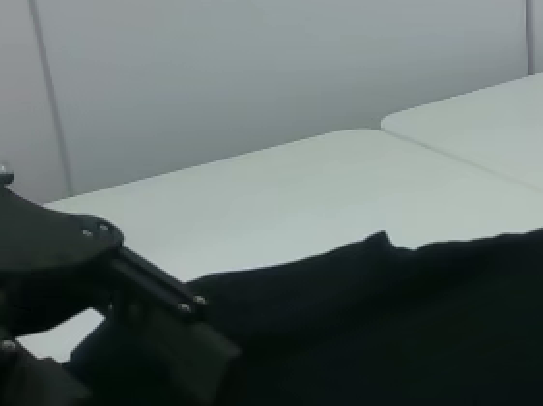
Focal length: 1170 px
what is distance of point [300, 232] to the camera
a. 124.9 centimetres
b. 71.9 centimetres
b. 71.9 centimetres
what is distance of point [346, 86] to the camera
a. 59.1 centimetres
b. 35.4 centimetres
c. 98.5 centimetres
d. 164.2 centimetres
c. 98.5 centimetres
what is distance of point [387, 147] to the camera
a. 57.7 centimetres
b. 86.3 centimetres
b. 86.3 centimetres
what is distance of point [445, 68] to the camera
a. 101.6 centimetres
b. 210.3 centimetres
a. 101.6 centimetres
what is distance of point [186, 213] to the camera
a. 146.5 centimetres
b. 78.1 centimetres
b. 78.1 centimetres
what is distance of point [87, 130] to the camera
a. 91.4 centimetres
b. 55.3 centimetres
a. 91.4 centimetres
